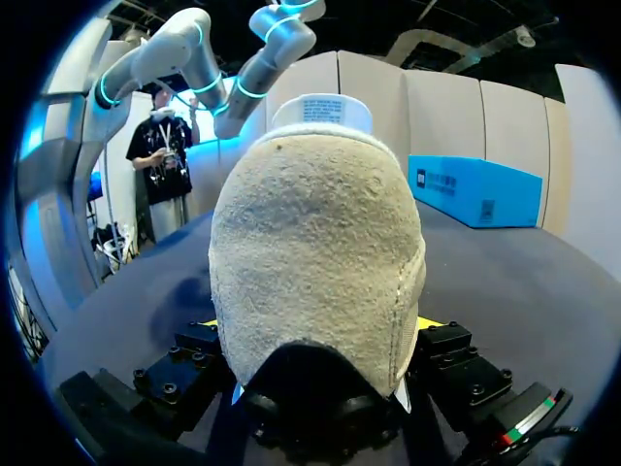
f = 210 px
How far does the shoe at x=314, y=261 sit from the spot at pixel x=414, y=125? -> 2.06 meters
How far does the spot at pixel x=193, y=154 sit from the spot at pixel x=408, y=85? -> 2.24 meters
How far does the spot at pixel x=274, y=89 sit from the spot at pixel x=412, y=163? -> 1.70 meters
